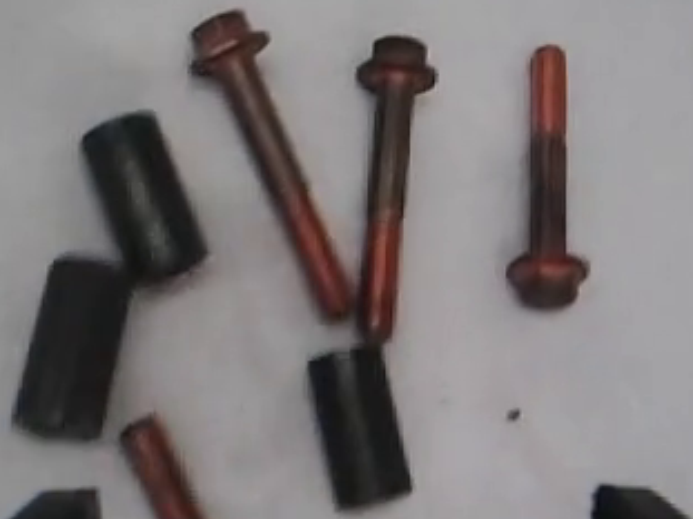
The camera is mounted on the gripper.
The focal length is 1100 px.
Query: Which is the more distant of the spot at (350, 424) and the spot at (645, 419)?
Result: The spot at (645, 419).
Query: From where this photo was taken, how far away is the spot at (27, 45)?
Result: Approx. 8.7 in.
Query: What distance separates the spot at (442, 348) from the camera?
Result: Approx. 9.4 in.
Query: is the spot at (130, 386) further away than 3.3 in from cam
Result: Yes.
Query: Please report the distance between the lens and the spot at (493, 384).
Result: Approx. 9.5 in.
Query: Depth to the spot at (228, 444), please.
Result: Approx. 8.5 in.
